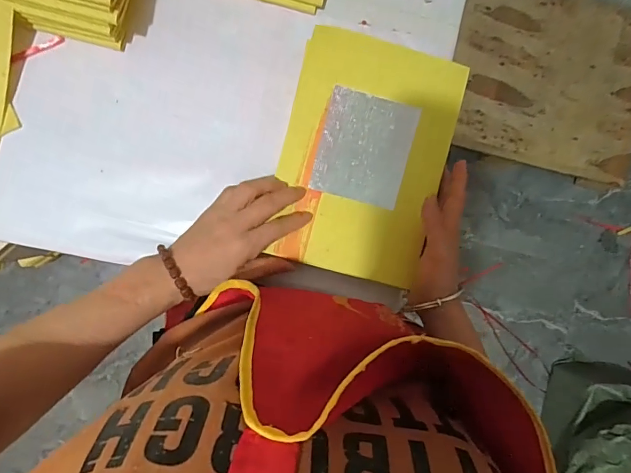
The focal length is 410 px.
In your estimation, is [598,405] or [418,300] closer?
[418,300]

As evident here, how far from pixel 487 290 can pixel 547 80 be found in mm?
682

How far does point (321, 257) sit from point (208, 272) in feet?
0.358

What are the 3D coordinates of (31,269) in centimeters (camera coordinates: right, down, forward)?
(-86.7, 10.2, 126.5)

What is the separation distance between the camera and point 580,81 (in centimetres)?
129.1

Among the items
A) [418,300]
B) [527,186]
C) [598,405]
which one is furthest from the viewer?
[527,186]

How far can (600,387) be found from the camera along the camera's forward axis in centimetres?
123.3

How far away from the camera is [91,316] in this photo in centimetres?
31.7

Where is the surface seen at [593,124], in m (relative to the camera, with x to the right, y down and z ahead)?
(0.863, -0.347, 1.286)

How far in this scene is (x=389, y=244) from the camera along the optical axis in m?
0.406

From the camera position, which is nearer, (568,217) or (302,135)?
(302,135)

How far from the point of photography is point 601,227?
141.8cm

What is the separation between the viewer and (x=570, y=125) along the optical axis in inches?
50.65

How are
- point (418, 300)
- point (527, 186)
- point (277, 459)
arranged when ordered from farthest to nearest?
point (527, 186)
point (418, 300)
point (277, 459)

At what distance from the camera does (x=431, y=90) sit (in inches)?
16.13

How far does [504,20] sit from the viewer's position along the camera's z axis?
4.150 feet

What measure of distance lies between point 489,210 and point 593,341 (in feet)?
2.083

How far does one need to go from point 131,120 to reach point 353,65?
234mm

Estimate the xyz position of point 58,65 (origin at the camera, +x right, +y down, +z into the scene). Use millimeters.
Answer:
(-260, -173, 419)

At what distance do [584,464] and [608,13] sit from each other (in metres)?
1.313

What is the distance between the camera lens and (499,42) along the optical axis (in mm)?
1273

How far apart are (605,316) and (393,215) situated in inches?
56.74
